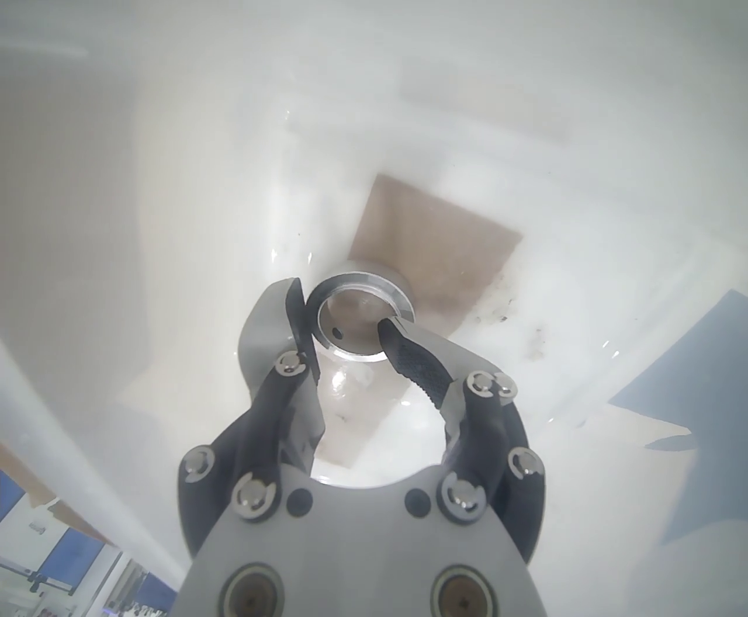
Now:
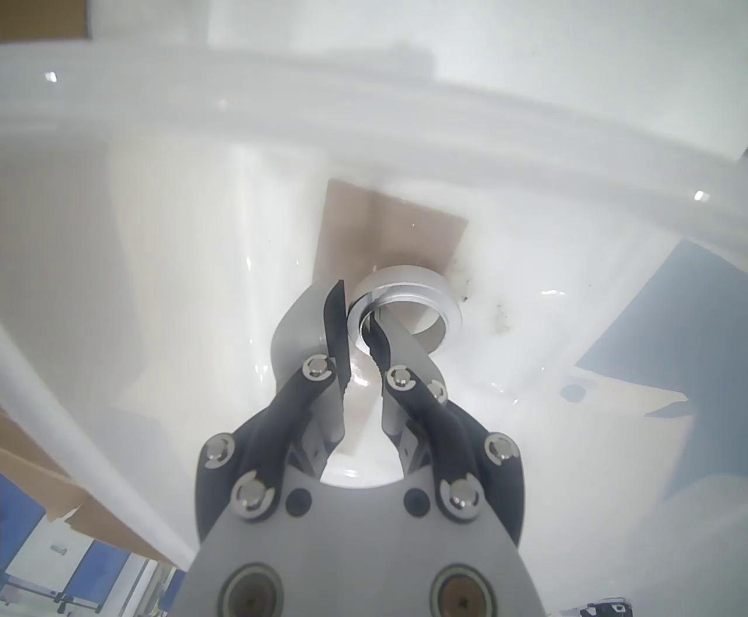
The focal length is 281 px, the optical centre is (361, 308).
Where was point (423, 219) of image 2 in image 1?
[472, 228]
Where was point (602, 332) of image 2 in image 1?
[642, 365]
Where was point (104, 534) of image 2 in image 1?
[85, 523]
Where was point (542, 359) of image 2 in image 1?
[574, 389]
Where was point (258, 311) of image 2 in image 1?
hidden
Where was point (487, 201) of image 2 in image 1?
[545, 215]
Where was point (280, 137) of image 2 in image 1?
[328, 124]
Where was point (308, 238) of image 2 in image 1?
[343, 237]
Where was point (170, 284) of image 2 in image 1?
[184, 273]
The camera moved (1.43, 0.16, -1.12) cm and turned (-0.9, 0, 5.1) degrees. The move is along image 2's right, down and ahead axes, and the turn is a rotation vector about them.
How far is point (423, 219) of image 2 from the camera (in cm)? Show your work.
In image 1: (472, 228)
Lens distortion: small
With the camera's turn undone = (472, 228) rotated by (0.9, 0, -5.1) degrees = (465, 214)
Parallax in x = 465 - 423 = 42 px
Pixels from centre = 465 - 361 = 104 px
Depth = (focal length * move right - pixels from centre * move ahead) / parallax = (281 * 1.43 - 104 * (-1.12)) / 42 = (401.83 - (-116.48)) / 42 = 518.31 / 42 = 12.3 cm
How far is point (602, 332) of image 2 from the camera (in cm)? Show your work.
In image 1: (642, 365)
Lens distortion: too large to triangulate
Depth ~ 14.2 cm
